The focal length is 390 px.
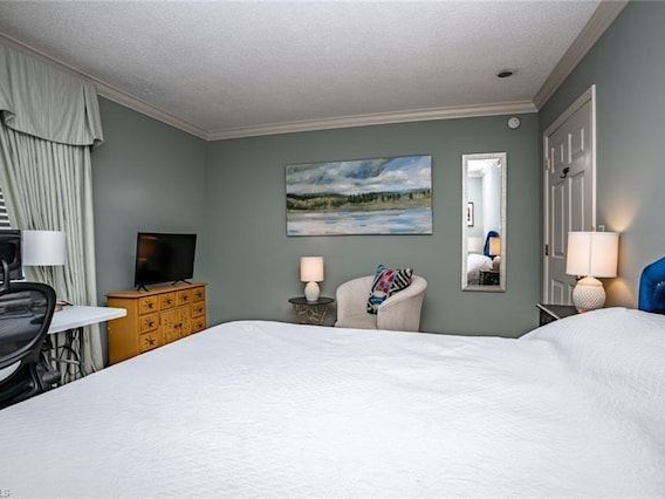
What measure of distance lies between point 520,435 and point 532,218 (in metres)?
3.59

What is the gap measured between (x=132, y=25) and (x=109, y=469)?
2691 millimetres

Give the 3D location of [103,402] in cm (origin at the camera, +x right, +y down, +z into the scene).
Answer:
(-62, 41, 104)

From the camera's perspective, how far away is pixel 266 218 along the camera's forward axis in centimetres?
476

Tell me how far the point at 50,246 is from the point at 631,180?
355cm

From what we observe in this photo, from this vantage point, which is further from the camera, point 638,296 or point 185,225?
point 185,225

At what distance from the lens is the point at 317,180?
4.56 metres

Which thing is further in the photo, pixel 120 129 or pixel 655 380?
pixel 120 129

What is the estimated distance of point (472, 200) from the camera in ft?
13.6

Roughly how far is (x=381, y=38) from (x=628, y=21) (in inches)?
55.6

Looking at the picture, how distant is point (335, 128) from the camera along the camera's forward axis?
449cm

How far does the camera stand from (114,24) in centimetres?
247

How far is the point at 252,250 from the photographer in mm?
4823

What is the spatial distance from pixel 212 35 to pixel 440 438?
2.78 meters

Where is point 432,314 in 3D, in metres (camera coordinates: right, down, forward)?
(1.10, 0.71, 4.22)

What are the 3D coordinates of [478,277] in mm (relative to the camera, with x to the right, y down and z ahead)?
(1562, 294, 4132)

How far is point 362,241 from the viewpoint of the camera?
14.5 ft

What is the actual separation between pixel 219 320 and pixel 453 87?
378cm

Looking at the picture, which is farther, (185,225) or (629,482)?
(185,225)

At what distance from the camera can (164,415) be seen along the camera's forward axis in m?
0.97

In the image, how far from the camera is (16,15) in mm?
2365

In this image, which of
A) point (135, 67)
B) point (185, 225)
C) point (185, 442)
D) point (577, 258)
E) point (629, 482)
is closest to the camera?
point (629, 482)

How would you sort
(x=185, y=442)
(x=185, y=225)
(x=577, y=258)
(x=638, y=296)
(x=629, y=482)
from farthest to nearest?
(x=185, y=225) > (x=577, y=258) > (x=638, y=296) > (x=185, y=442) > (x=629, y=482)
